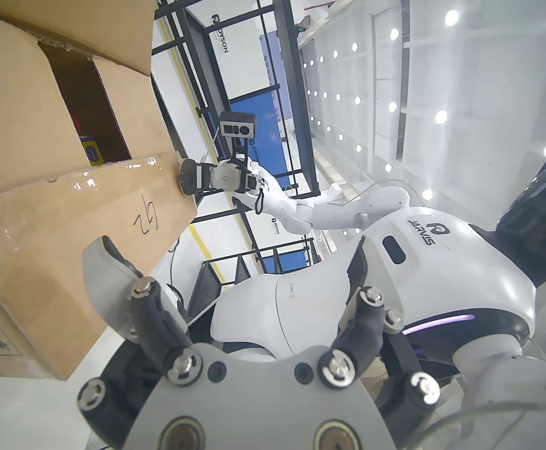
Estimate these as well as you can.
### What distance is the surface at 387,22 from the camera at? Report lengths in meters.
3.570 m

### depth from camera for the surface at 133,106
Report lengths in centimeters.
24.0 cm

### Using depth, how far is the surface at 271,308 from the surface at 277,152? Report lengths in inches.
106.7 in

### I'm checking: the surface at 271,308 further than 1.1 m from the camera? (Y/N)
N

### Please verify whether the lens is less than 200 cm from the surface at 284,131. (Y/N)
N

